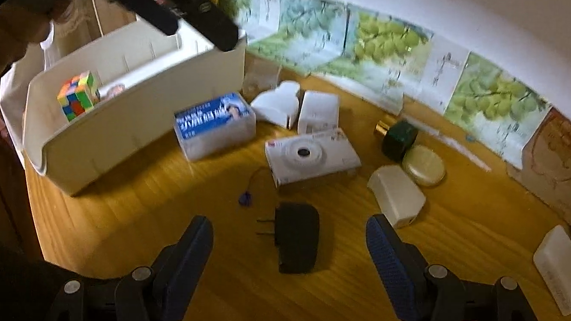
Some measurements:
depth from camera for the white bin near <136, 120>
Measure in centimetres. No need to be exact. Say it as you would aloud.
twenty-five centimetres

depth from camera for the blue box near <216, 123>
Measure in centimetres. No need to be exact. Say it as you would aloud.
twenty-seven centimetres

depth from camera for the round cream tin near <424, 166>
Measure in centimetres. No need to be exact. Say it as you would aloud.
twenty-six centimetres

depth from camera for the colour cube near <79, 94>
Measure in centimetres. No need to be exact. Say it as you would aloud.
twenty-nine centimetres

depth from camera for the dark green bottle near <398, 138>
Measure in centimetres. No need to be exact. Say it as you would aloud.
twenty-seven centimetres

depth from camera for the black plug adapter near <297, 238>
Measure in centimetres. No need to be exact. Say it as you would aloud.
twenty centimetres

